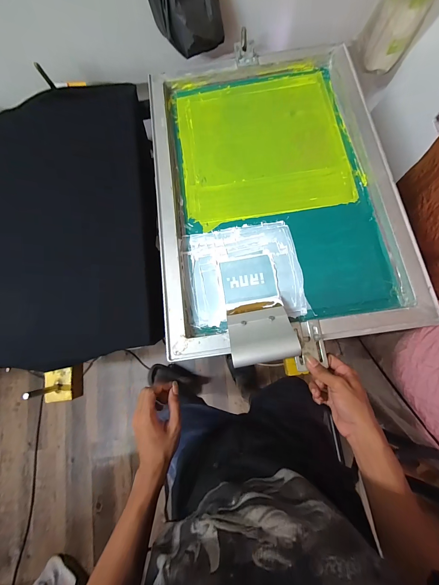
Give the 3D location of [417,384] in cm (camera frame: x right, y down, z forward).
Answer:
(42.0, 19.3, 52.6)

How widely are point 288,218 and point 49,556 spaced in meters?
1.820

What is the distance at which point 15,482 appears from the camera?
1285 millimetres

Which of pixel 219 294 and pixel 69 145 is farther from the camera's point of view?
pixel 69 145

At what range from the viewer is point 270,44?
680 millimetres

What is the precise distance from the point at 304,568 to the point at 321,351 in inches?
10.27

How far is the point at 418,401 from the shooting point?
20.89 inches

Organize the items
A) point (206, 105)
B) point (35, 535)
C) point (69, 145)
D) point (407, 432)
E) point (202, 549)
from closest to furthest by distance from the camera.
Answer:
point (202, 549) → point (206, 105) → point (407, 432) → point (69, 145) → point (35, 535)

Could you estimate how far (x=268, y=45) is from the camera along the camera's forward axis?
0.683 metres

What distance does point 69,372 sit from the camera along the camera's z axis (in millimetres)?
522

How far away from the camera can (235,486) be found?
325 millimetres

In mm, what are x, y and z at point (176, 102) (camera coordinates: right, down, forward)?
(-103, -461, 598)

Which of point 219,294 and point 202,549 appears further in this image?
point 219,294

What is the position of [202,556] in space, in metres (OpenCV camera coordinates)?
(-0.016, 0.248, 0.246)

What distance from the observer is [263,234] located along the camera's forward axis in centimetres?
49.4

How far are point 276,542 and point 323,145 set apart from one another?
0.641m

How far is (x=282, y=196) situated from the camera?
508 mm

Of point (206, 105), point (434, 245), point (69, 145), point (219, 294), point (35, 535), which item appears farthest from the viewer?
point (35, 535)

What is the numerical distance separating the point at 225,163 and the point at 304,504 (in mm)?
585

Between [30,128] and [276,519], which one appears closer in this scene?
[276,519]

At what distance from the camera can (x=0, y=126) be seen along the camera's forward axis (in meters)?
0.649

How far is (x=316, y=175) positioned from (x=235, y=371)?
93.8 cm

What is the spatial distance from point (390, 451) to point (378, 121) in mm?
983
